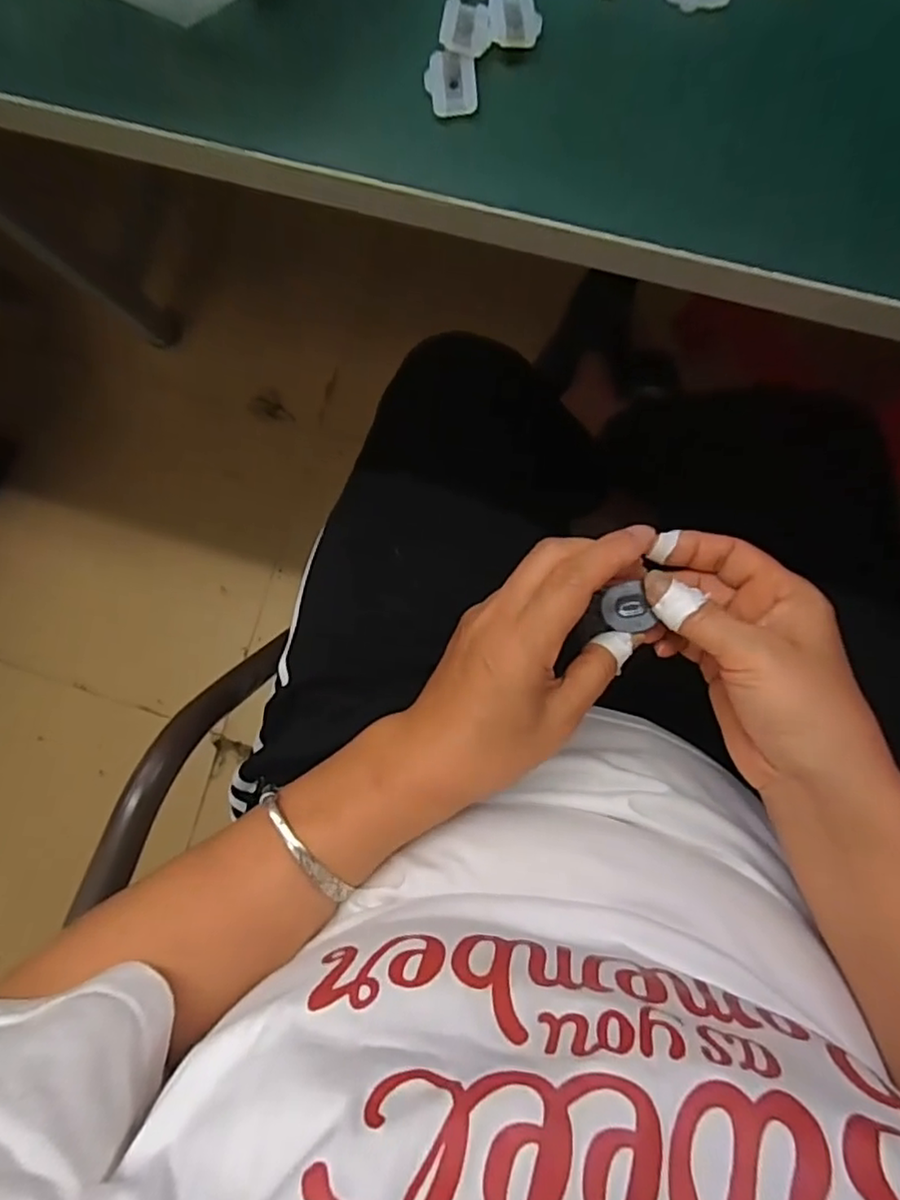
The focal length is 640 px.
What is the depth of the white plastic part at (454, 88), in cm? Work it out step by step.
Edges: (447, 51), (447, 119)
Real size ≈ 2.4 cm
Size in pixels = 119 − 51 = 68 px
Distance = focal length × real size / size in pixels = 640 × 2.4 / 68 = 22.6 cm
